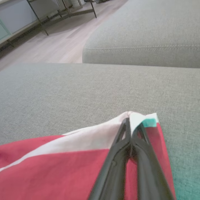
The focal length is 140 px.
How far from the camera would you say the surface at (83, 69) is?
12.4 inches
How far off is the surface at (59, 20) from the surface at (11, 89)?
97.0 inches
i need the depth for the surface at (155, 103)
6.5 inches
